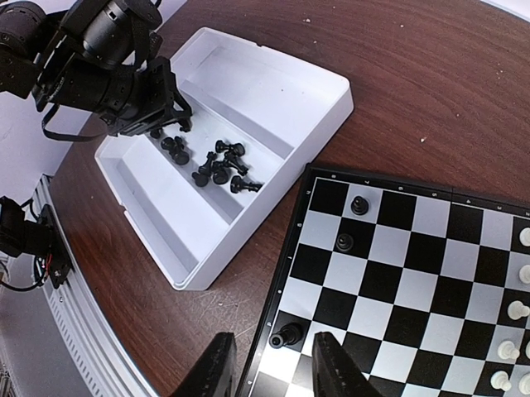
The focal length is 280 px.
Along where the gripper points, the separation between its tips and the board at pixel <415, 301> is 8.4 centimeters.
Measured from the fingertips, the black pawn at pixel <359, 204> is 15.9 centimeters away.
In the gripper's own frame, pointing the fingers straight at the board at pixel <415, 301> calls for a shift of 11.7 centimeters right and 7.1 centimeters down.
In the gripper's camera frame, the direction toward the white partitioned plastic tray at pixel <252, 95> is up.
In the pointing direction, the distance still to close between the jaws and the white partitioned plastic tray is 30.4 centimeters.
